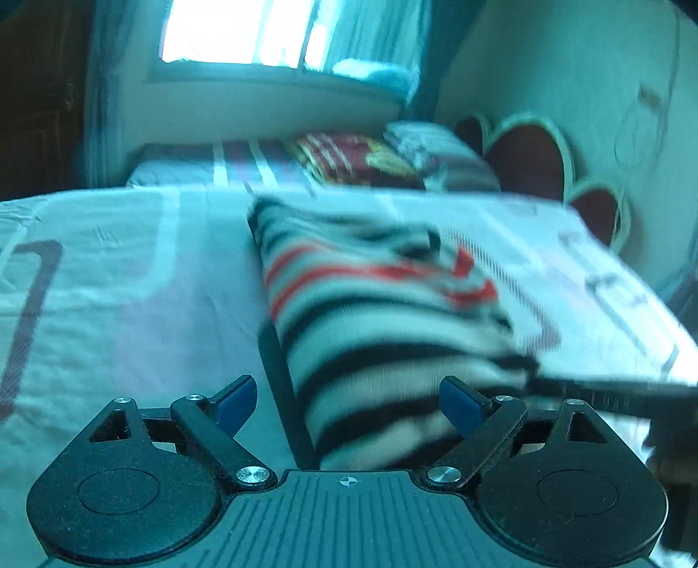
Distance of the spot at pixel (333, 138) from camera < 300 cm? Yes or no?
Yes.
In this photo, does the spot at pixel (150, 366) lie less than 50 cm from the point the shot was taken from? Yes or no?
Yes.
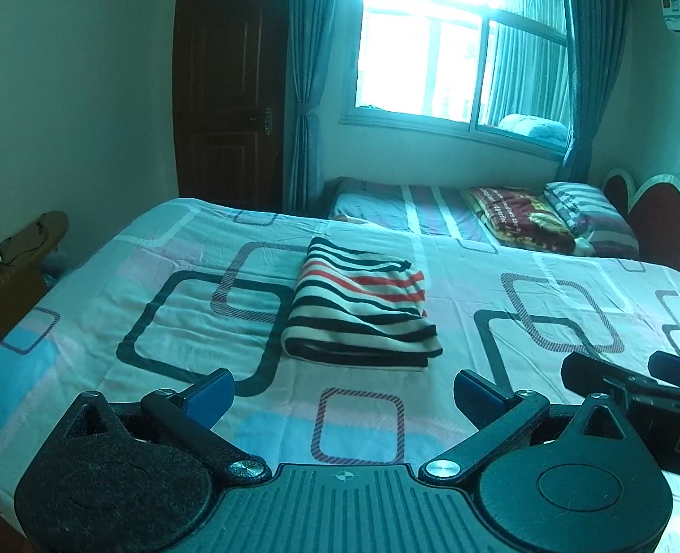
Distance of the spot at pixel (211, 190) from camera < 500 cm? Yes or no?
Yes.
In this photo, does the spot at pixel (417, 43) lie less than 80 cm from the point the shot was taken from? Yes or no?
No.
